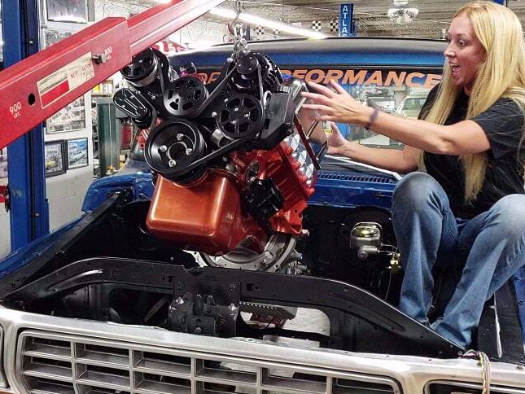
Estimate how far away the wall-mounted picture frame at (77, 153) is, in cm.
472.7
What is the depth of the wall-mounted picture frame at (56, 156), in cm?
447.7
